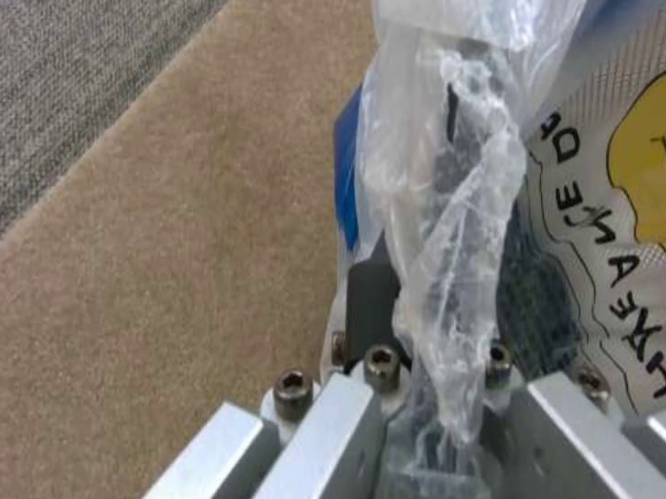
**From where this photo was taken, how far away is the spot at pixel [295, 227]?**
38.5 centimeters.

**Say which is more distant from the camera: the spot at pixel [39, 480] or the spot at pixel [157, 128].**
The spot at pixel [157, 128].

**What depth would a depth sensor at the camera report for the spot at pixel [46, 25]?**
42.1 centimeters.

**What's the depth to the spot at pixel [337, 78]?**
44.7 centimeters.

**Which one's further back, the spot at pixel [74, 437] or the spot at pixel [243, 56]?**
The spot at pixel [243, 56].

